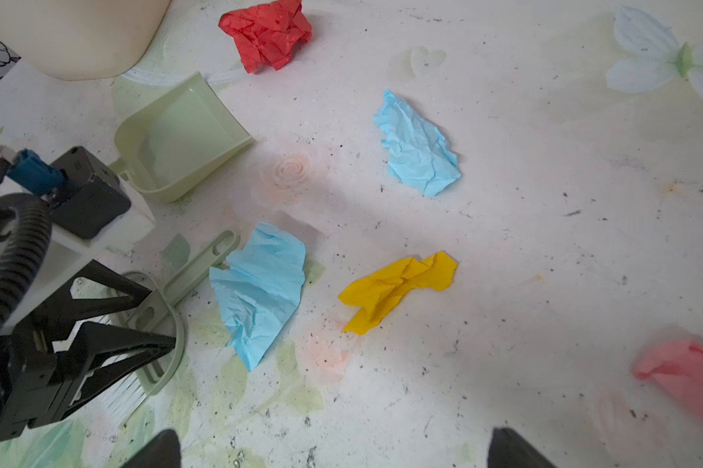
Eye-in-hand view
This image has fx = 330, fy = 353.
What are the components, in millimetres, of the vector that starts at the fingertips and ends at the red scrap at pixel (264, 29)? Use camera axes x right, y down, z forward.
-68, -262, 226
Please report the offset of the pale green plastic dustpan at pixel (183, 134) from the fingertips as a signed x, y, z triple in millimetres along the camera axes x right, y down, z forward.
-161, -175, 255
